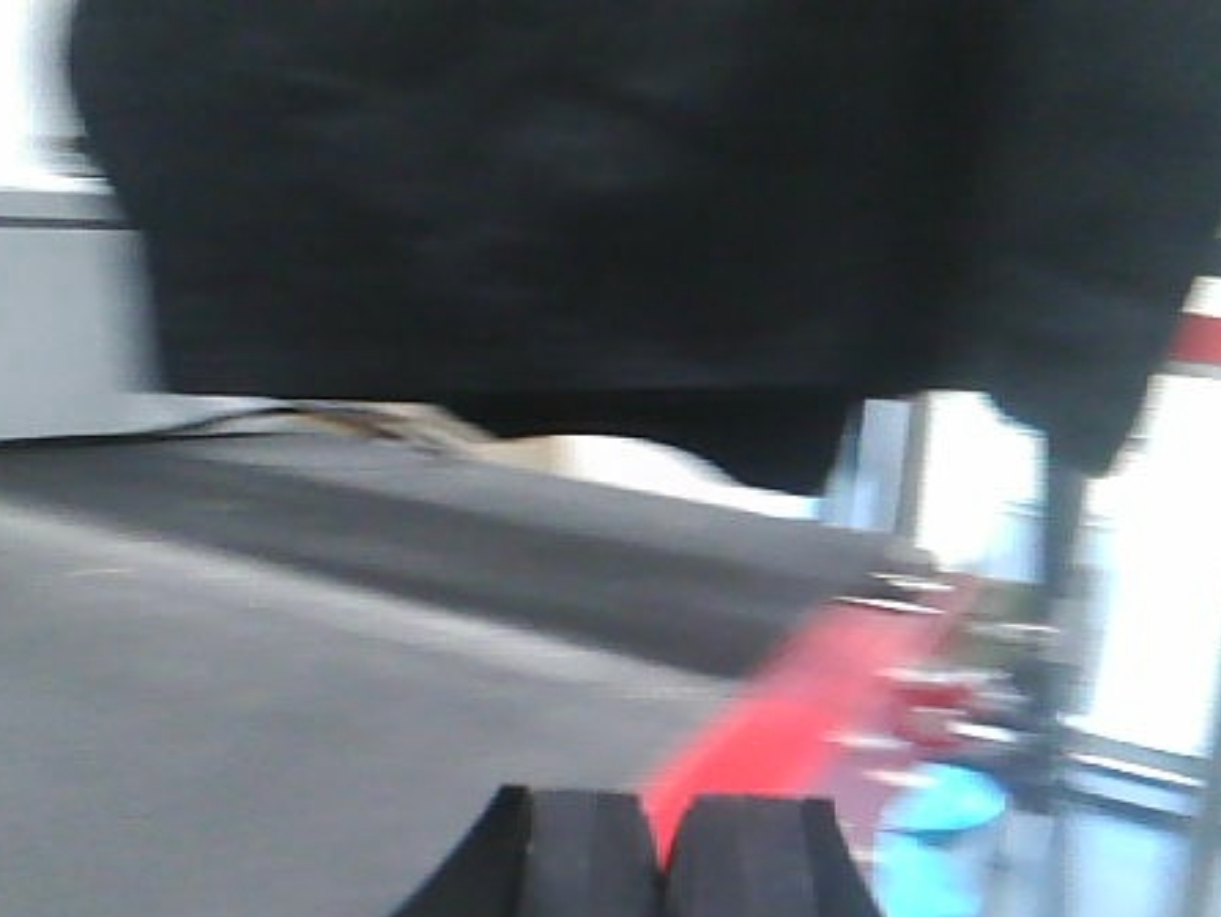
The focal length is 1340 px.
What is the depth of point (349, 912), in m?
0.382
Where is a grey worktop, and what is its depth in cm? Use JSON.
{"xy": [121, 713], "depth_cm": 49.1}
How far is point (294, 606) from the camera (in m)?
0.638
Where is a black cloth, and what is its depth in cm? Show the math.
Position in the image: (666, 192)
Edges: (143, 246), (1214, 246)
Span in the image = 1214 − 143 = 1071 px
True span ≈ 56.2 cm
Depth = focal length × true span / span in the image = 1340 × 56.2 / 1071 = 70.3 cm
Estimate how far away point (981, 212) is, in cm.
61.9
